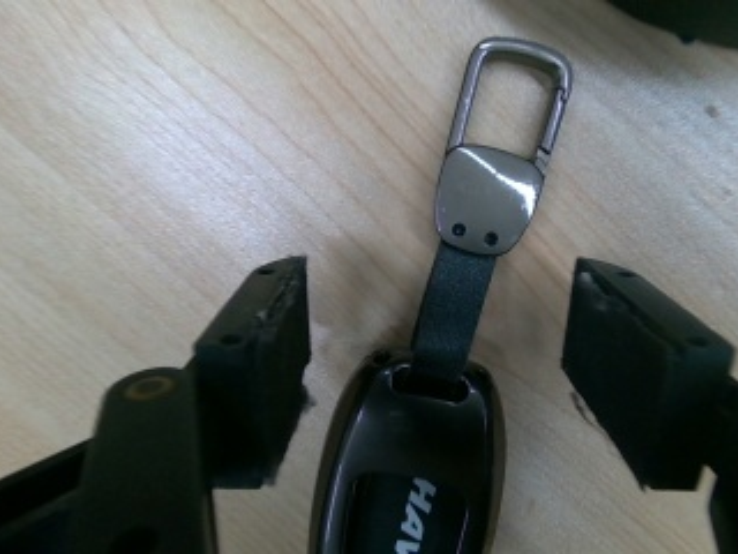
Prompt: From the camera, how far is the black key fob at 411,469, in metres? Leave out the unit.
Response: 0.102

Prompt: Could you estimate how far the tabletop at 84,151 is from the camera, in metres? Leave out the unit.
Response: 0.117

Prompt: From this vantage point, how far off is pixel 584,520, in metres? Leave out the unit.
Response: 0.121

Prompt: Give the depth of pixel 351,183 relative to the camera. [metres] Leave out the unit.
Response: 0.111

Prompt: Distance from camera to pixel 367,414: does it exceed 0.042 meters?
Response: yep

Prompt: How far are the black key fob at 411,469 and pixel 367,414 from each other, in metres? Leave out the unit.
Response: 0.014

